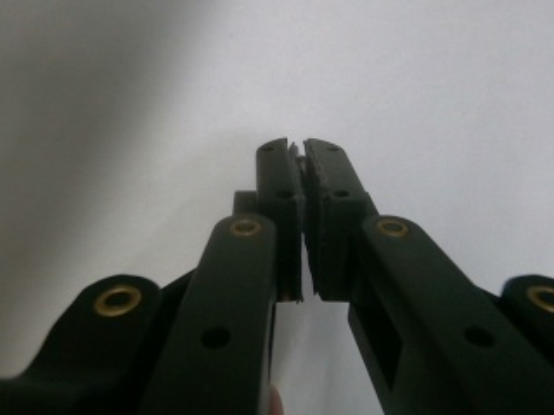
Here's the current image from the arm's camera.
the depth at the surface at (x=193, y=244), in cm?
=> 11.5 cm
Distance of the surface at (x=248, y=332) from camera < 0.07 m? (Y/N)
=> Y
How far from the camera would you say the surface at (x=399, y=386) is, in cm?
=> 6.6 cm
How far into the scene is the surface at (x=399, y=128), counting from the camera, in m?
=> 0.129 m
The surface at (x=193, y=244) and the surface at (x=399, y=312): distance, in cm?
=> 6.9 cm
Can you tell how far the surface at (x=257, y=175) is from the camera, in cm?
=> 10.0 cm
